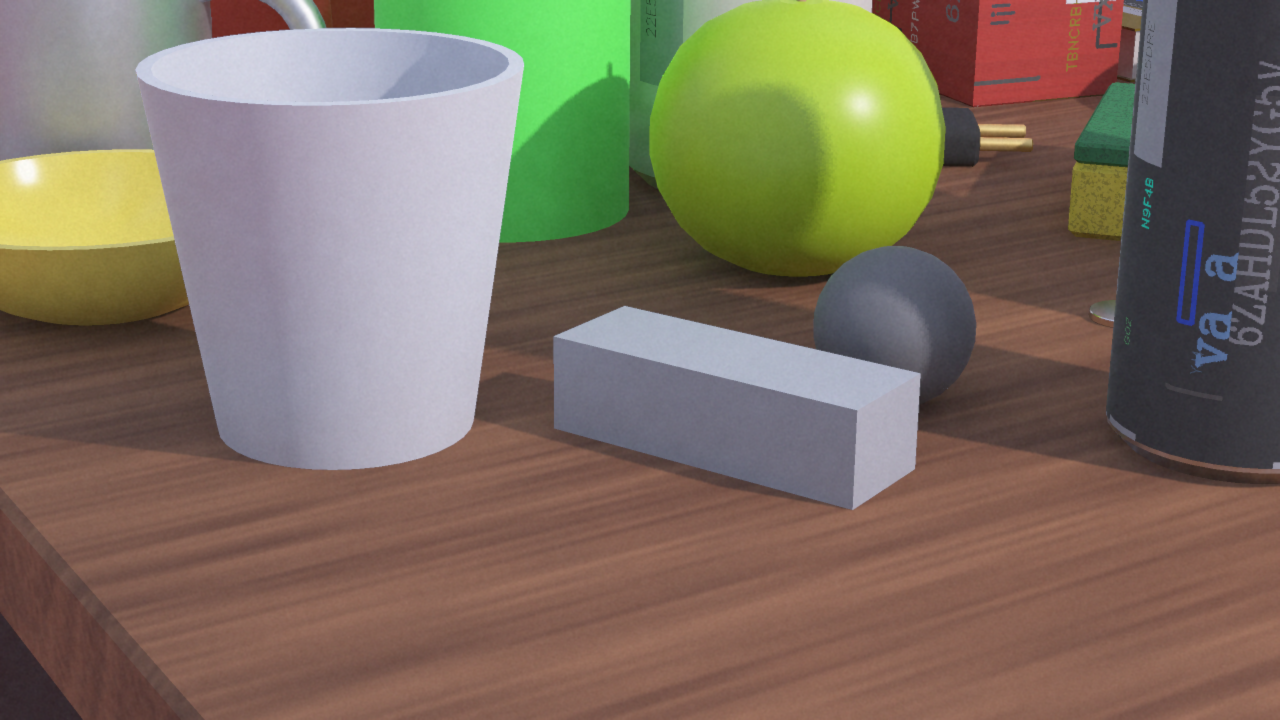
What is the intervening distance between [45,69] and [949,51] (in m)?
0.34

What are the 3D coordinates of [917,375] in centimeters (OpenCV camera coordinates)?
(5.6, 0.3, 41.6)

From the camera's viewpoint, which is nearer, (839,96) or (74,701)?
(74,701)

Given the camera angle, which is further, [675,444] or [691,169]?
[691,169]

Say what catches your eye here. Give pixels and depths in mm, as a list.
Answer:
- cup (336,231): 396 mm
- ball (899,315): 436 mm

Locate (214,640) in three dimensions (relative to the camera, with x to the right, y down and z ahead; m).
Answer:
(-0.072, 0.047, 0.350)

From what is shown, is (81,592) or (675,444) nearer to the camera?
(81,592)

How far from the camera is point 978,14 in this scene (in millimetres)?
731

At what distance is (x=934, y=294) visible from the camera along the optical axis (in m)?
0.44

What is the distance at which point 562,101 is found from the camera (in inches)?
22.34

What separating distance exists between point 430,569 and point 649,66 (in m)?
0.27

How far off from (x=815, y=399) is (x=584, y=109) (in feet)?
0.63

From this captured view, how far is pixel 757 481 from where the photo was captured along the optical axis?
0.42 meters

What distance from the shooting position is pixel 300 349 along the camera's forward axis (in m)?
0.41

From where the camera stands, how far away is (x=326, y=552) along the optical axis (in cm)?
38.3

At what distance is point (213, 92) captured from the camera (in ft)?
1.45

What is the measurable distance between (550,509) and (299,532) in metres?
0.05

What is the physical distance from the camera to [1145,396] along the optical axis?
421mm
